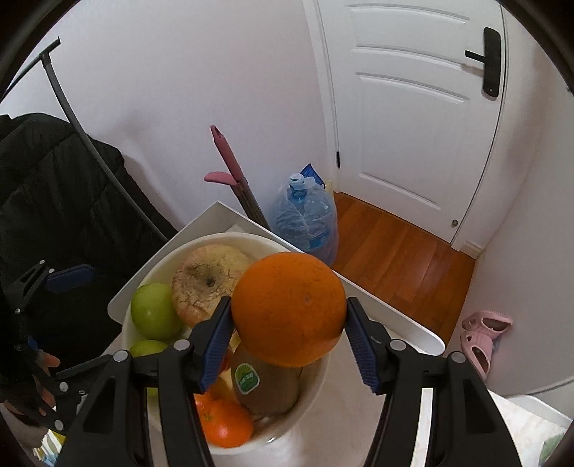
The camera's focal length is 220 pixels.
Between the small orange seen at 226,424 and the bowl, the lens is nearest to the small orange.
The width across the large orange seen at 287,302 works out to 6 cm.
